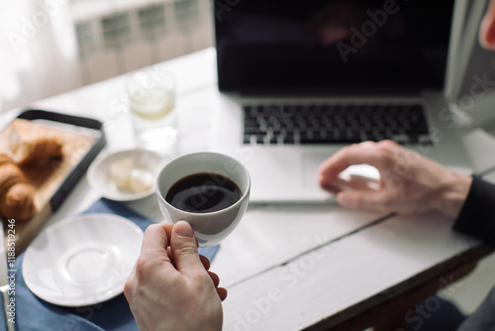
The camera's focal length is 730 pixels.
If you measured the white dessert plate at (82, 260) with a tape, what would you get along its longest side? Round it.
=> About 15 centimetres
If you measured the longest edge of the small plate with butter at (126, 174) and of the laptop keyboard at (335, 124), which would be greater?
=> The laptop keyboard
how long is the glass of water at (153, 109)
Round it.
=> About 12 centimetres
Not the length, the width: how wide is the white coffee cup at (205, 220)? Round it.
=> About 9 centimetres
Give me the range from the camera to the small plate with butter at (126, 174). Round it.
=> About 94 centimetres
